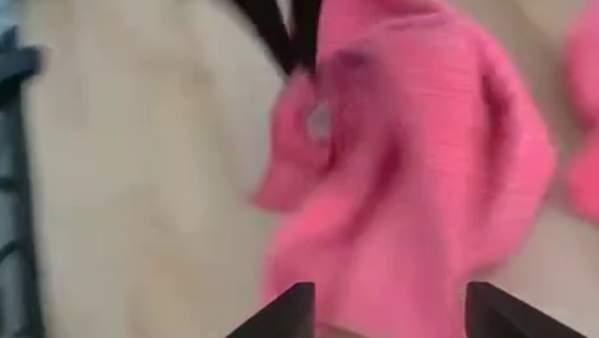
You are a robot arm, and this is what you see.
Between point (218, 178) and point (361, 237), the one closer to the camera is point (361, 237).
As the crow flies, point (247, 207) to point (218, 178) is 30mm.
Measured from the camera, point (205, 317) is 283mm away.
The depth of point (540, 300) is 218mm.
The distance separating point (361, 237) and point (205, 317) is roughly 112mm.
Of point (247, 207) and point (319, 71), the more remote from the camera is point (247, 207).
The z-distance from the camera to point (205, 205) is 316mm.
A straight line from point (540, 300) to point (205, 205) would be 194mm long.
